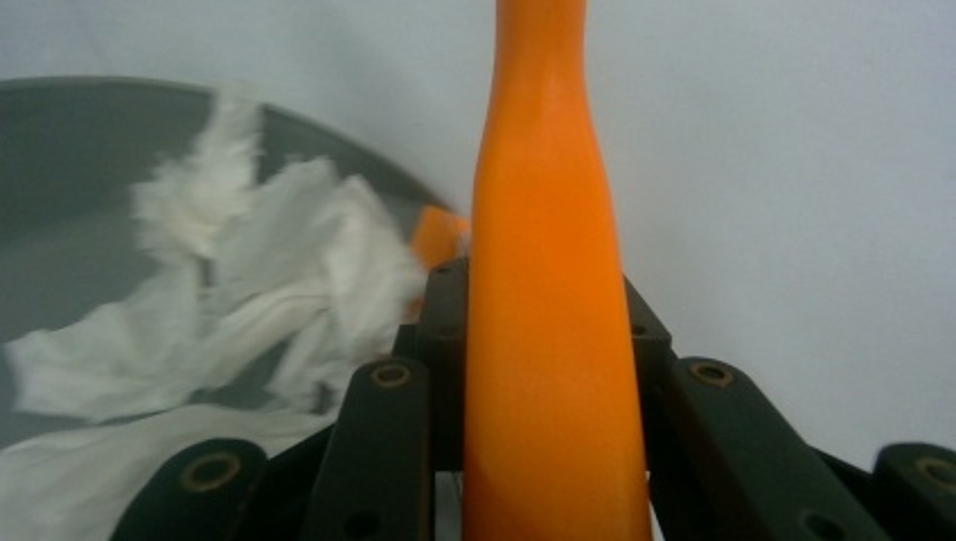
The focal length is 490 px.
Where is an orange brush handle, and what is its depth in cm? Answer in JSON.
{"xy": [555, 488], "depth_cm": 6.4}
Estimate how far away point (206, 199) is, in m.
0.143
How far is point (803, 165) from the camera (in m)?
0.160
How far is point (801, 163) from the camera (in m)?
0.161
